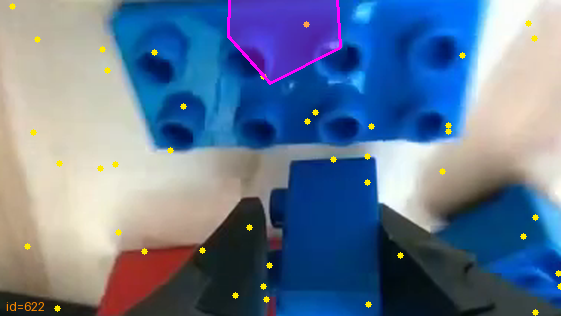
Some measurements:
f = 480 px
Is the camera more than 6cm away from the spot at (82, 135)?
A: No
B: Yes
B
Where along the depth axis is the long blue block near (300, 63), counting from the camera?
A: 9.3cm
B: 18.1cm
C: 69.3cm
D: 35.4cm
A
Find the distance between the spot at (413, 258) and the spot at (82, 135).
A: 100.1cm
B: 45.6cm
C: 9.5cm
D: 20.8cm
C
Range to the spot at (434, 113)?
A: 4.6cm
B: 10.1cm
B
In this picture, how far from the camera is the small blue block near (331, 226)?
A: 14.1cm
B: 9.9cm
B
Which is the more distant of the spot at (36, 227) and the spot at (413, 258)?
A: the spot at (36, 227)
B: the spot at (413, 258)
A
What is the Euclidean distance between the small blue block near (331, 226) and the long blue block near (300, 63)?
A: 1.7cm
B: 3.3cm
B
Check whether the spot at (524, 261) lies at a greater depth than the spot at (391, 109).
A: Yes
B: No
A
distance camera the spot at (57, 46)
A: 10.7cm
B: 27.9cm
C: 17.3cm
A
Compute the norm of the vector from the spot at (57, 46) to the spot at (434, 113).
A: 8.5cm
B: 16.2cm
A
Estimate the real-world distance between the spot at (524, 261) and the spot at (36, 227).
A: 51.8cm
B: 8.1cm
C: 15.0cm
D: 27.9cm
C
